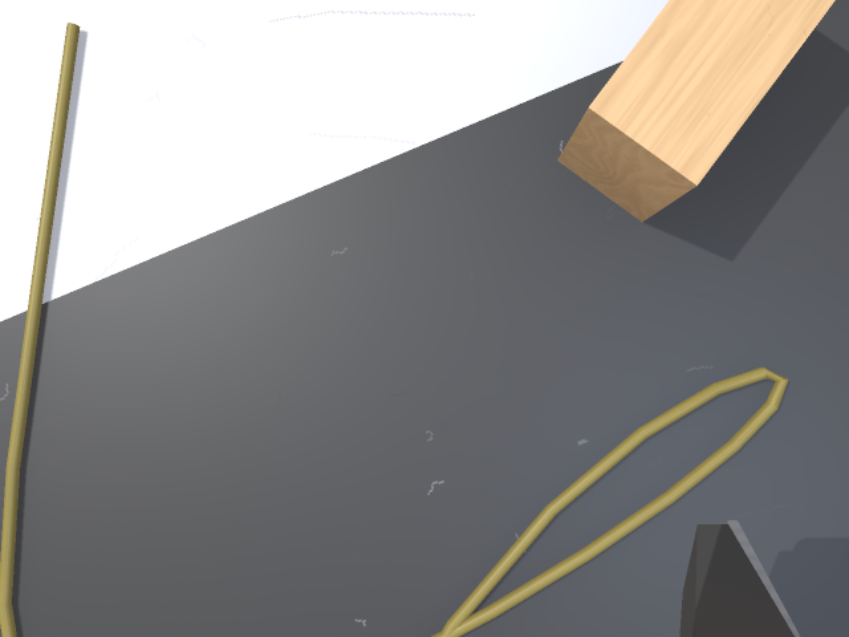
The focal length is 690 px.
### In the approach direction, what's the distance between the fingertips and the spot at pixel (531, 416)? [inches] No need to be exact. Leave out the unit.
3

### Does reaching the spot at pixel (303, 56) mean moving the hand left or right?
left

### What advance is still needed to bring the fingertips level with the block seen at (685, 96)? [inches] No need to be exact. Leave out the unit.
3

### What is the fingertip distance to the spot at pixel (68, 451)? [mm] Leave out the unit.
184

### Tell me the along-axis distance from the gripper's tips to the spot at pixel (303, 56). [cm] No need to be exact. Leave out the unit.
14

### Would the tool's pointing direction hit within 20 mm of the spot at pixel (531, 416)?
no

